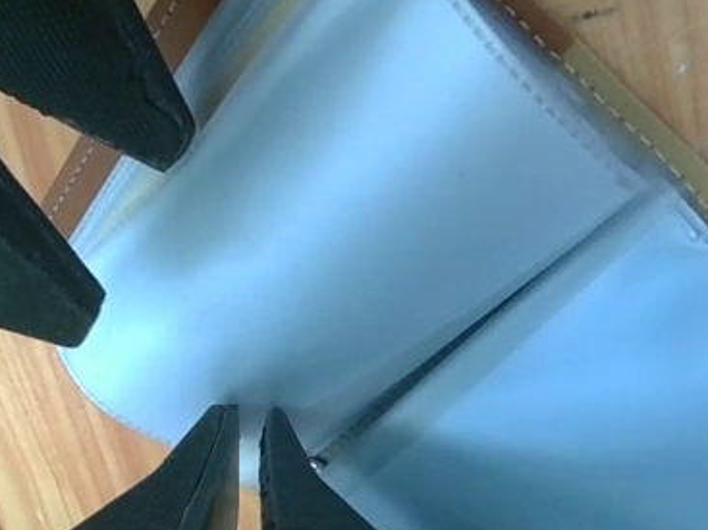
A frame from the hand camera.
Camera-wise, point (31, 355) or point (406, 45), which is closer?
That would be point (406, 45).
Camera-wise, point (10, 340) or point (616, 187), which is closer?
That would be point (616, 187).
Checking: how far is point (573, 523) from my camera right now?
Maybe 0.12 meters.
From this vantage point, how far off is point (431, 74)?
It's roughly 0.12 meters from the lens.
